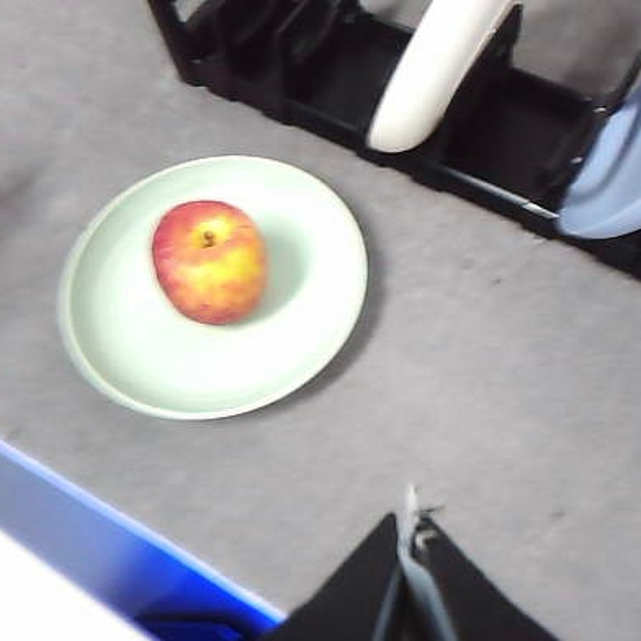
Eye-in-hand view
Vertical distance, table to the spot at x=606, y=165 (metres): 0.020
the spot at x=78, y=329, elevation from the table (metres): 0.022
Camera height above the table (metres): 0.438
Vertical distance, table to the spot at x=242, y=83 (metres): 0.021
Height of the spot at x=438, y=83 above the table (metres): 0.124
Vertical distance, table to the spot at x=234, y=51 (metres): 0.038
